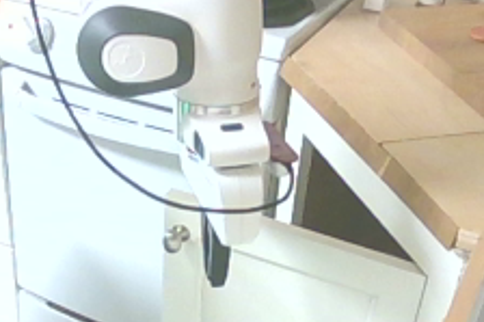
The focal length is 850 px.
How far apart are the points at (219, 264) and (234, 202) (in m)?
0.146
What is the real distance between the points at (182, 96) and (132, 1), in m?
0.104
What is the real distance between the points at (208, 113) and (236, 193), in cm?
8.4
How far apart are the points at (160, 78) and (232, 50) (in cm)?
7.2
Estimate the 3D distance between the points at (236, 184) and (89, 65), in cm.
17.6
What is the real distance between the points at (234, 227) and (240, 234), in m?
0.010
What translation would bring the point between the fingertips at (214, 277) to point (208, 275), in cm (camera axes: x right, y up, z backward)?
-0.8, 0.2, 1.4
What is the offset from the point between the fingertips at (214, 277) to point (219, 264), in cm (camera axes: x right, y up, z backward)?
0.4, 1.4, 2.1
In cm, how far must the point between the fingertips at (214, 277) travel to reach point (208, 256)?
3.8
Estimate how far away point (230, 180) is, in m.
0.806
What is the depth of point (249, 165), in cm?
81.4
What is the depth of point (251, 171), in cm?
81.1
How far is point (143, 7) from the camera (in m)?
0.769
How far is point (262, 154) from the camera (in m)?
0.806
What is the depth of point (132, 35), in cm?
76.5
